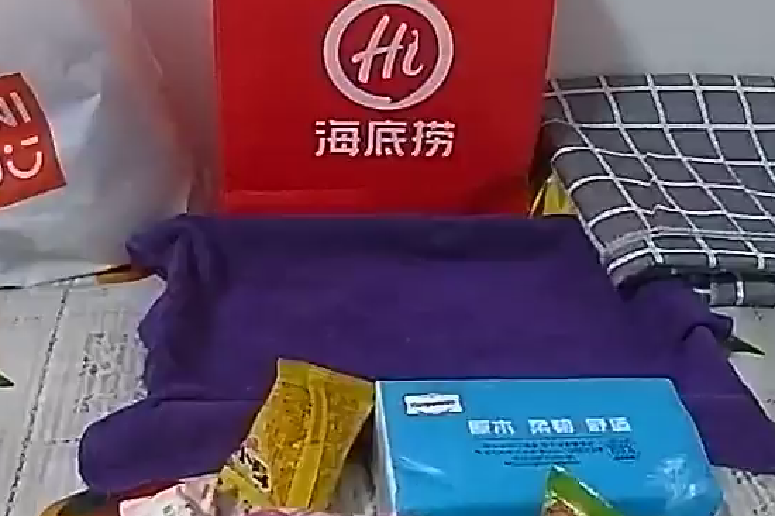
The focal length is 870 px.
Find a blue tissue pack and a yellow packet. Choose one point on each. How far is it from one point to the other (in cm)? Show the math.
Blue tissue pack: pixel (543, 453), depth ≈ 38.2 cm
Yellow packet: pixel (289, 439), depth ≈ 38.7 cm
Offset across the image ≈ 11.4 cm
Depth offset = 38.7 - 38.2 = 0.5 cm
Straight-line distance = sqrt(offset across the image^2 + depth offset^2) = sqrt(11.4^2 + 0.5^2) = 11.4 cm
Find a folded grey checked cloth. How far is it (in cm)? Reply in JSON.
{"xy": [747, 178], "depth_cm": 65.6}
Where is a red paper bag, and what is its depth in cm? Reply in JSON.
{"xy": [388, 37], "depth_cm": 53.2}
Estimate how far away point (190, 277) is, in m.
0.542
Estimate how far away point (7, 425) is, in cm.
45.5
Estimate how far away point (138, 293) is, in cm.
56.5
